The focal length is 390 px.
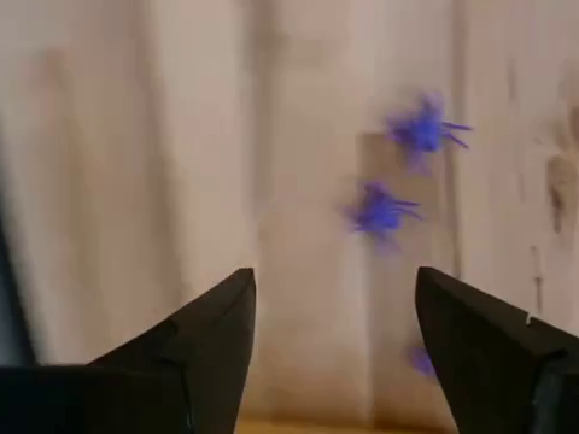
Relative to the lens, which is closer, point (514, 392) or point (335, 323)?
point (514, 392)

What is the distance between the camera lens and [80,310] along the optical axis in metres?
0.217

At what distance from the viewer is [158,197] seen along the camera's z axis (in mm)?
192

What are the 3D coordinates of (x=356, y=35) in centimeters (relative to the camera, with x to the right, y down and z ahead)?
(2.8, -7.5, 15.9)

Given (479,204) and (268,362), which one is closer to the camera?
(479,204)

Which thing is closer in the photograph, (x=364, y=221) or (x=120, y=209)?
(x=364, y=221)

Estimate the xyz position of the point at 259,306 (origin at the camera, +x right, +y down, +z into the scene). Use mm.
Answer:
(-14, 44, 193)

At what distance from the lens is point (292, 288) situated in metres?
0.188

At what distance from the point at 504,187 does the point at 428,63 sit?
60mm

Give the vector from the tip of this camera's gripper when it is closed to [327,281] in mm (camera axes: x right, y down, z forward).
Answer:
(3, 12, 75)

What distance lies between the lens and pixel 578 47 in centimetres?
14.3

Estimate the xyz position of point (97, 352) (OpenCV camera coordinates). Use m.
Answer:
(-0.107, 0.076, 0.220)

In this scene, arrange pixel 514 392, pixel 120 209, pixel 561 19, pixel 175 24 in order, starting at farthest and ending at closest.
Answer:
pixel 120 209 → pixel 175 24 → pixel 561 19 → pixel 514 392

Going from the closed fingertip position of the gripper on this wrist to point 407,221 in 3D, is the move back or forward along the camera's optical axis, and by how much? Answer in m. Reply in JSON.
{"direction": "forward", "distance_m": 0.061}

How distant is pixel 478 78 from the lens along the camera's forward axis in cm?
15.3

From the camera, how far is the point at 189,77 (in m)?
0.177

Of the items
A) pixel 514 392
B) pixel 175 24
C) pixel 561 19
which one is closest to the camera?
pixel 514 392

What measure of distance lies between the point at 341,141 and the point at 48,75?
145 millimetres

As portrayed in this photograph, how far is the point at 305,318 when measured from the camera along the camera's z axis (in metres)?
0.190

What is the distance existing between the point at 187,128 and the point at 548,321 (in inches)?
7.22

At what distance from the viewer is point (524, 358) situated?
60 mm

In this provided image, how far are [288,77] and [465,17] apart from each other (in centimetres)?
7.4

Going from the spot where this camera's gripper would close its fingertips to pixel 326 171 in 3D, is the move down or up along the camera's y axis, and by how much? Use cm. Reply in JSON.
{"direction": "up", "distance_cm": 3.8}

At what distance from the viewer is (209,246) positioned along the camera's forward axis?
19.2 centimetres

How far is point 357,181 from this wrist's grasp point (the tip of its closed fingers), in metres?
0.073

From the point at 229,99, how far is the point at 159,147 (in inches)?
1.64

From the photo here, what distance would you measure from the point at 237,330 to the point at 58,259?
0.562 feet
